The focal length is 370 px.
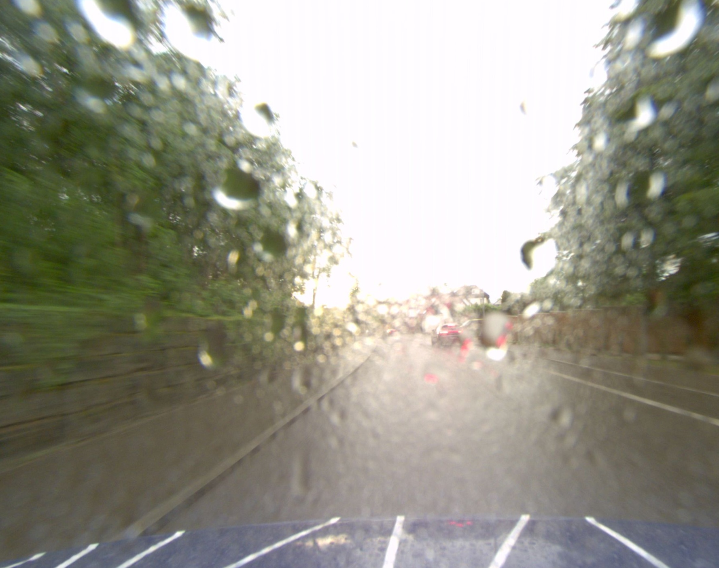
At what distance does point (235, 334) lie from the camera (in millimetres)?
10786

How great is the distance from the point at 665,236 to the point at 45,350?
45.8 feet

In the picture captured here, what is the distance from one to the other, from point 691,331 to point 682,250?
286 cm

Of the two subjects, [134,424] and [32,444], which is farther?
[134,424]

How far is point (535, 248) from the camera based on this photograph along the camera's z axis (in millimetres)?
35152

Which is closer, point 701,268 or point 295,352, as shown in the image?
point 701,268

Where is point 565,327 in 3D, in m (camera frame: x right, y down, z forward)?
(10.43, 2.18, 17.30)

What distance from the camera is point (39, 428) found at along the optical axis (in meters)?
4.94

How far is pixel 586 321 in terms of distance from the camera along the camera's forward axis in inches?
600

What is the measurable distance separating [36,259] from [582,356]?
16.1m

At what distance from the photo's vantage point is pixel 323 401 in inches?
312

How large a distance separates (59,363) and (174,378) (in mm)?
2346

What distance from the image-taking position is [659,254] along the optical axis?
10845mm

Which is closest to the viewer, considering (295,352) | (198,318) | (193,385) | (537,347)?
(193,385)

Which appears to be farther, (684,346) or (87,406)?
(684,346)

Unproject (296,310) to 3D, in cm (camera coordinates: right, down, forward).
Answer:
(-266, 128, 1686)

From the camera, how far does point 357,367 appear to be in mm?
14355

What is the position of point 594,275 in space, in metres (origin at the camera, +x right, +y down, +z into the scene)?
(9.38, -0.34, 13.71)

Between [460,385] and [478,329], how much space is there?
94.6ft

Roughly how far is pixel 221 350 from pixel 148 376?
9.01 feet

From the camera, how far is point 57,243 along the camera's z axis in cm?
651

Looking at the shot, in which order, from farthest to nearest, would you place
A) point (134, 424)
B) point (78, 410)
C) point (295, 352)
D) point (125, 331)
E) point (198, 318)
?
point (295, 352), point (198, 318), point (125, 331), point (134, 424), point (78, 410)

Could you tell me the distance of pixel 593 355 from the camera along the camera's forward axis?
13.1m
